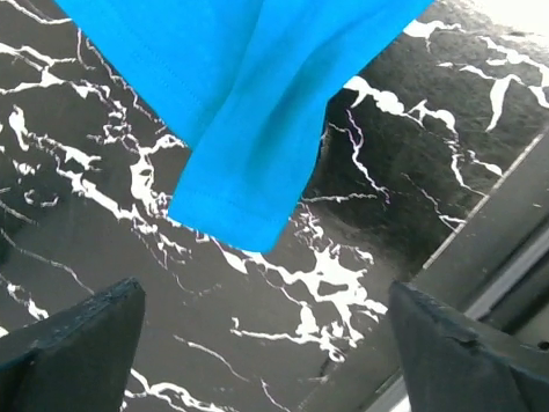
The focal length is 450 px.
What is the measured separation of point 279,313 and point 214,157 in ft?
0.319

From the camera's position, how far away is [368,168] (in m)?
0.221

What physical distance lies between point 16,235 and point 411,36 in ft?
0.832

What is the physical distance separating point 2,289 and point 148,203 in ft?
0.444

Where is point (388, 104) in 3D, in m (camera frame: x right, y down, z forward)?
(0.052, -0.046, 0.209)

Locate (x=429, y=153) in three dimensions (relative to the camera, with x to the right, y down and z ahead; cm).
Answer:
(7.2, -2.4, 21.2)

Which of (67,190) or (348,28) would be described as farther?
(67,190)

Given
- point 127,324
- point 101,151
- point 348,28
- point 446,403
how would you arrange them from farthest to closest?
1. point 101,151
2. point 348,28
3. point 127,324
4. point 446,403

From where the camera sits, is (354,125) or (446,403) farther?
(354,125)

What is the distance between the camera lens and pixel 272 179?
22.2 cm

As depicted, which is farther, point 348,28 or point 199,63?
point 199,63

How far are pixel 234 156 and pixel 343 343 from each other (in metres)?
0.123

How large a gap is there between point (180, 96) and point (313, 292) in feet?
0.411

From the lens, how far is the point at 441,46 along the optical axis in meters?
0.197

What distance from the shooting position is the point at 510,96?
19.8 cm

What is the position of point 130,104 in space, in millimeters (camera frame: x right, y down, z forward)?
(-75, -52, 236)

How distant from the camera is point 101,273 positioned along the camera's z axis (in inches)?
10.88

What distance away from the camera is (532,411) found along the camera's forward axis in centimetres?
6.8

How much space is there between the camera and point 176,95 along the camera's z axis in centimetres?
22.8

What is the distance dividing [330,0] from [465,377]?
16.0cm

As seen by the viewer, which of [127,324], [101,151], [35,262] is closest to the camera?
[127,324]

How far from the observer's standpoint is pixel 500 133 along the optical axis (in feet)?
0.667

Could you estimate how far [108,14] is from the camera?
0.221 m
